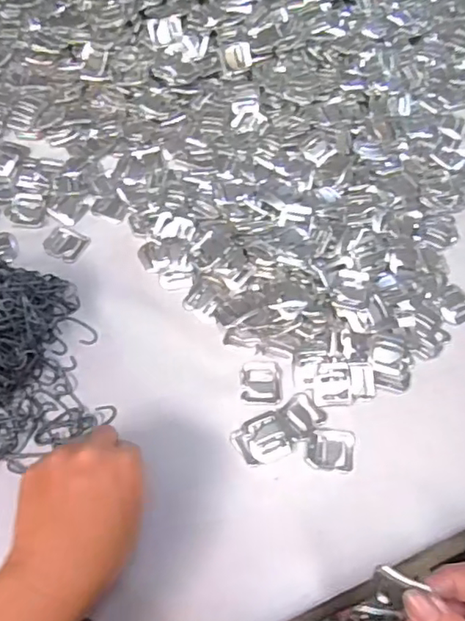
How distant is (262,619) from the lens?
0.379m

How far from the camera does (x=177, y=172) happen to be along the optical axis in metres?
0.578

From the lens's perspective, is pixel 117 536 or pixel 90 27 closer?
pixel 117 536

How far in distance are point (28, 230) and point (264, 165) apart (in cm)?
23.5

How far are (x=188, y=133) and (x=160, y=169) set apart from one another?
0.058 m

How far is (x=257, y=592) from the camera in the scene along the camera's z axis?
0.386m

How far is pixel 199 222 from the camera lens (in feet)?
1.747

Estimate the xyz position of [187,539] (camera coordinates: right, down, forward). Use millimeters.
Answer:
(-31, 159, 402)

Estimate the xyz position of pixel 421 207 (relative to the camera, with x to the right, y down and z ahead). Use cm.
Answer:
(18.0, -9.9, 55.4)

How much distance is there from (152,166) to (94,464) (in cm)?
34.1

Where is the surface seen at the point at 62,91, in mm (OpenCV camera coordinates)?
(-187, -242, 630)

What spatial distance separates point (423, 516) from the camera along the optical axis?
0.412 metres

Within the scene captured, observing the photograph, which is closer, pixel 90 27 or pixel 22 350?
pixel 22 350

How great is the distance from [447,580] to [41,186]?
47.2 centimetres

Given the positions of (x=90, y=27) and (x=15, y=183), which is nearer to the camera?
(x=15, y=183)

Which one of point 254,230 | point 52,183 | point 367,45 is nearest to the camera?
point 254,230

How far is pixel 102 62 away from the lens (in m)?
0.624

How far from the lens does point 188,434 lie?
1.456ft

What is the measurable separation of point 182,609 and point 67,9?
2.173ft

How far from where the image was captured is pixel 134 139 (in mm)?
598

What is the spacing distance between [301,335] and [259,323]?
37 mm

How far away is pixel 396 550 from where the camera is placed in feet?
1.309

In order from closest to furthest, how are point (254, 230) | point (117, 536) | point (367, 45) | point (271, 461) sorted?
point (117, 536)
point (271, 461)
point (254, 230)
point (367, 45)
